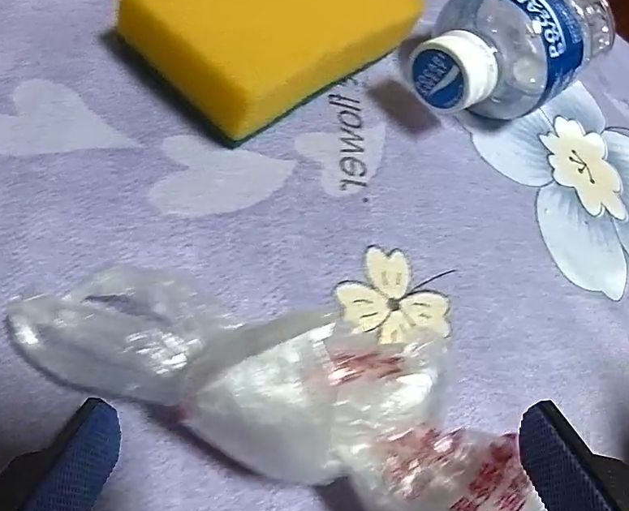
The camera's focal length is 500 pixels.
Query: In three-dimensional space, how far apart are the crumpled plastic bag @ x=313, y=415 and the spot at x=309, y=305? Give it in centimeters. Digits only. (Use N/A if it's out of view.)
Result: 5.2
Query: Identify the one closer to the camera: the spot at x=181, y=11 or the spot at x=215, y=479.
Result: spot at x=215, y=479
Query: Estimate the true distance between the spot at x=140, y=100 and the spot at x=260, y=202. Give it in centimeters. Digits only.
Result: 5.8
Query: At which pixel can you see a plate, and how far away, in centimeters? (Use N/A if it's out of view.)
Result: N/A
